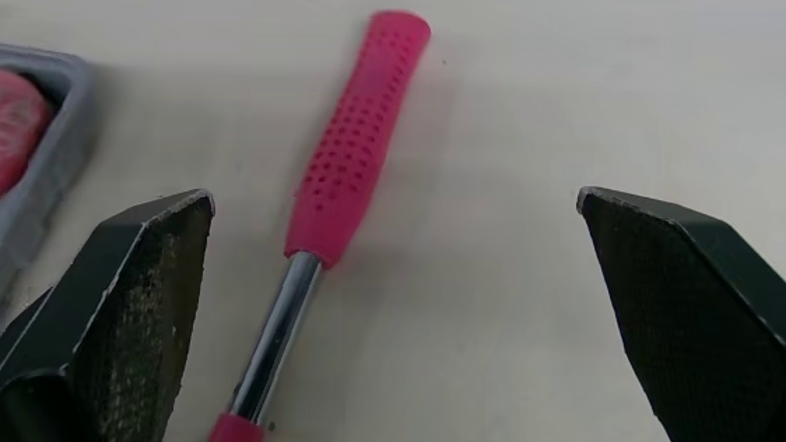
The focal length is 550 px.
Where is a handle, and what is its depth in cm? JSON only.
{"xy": [336, 189], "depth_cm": 15.9}
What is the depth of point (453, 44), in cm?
20.6
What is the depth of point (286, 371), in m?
0.136
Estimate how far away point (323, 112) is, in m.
0.186
